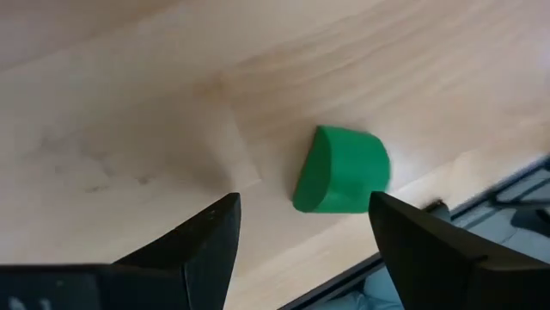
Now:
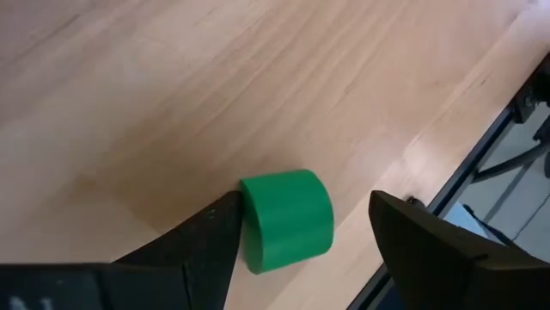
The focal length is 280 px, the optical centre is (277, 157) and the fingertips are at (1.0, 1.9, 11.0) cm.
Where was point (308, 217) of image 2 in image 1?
[368, 179]
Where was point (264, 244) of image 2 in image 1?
[328, 188]
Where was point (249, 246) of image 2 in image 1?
[308, 185]
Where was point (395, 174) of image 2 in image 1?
[441, 174]
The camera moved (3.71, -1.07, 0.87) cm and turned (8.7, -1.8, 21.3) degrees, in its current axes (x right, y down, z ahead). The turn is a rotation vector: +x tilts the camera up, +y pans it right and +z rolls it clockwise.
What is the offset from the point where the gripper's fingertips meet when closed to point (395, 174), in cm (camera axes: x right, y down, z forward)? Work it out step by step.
Same point in image 1: (441, 174)
Lens distortion: small
Corrected for the turn = (441, 174) rotated by (-8.7, 1.8, -21.3) degrees = (456, 153)
Shift in x = 456 − 395 = 61 px
Pixels from centre = 456 − 277 = 179 px
Depth = (focal length × move right − pixels from centre × move ahead) ÷ shift = (280 × 3.71 − 179 × 0.87) ÷ 61 = (1038.8 − 155.73) ÷ 61 = 883.07 ÷ 61 = 14.5 cm
Right of the camera = (x − centre x) × depth ÷ focal length = (395 − 277) × 14.5 ÷ 280 = 6.1 cm
Down from the camera = (y − centre y) × depth ÷ focal length = (174 − 157) × 14.5 ÷ 280 = 0.9 cm
Offset = (right, down, depth) − fingertips = (6.1, 0.9, 14.5) − (1.0, 1.9, 11.0) = (5.1, -1.0, 3.5) cm
If I closed now, would that point be between the fingertips? no
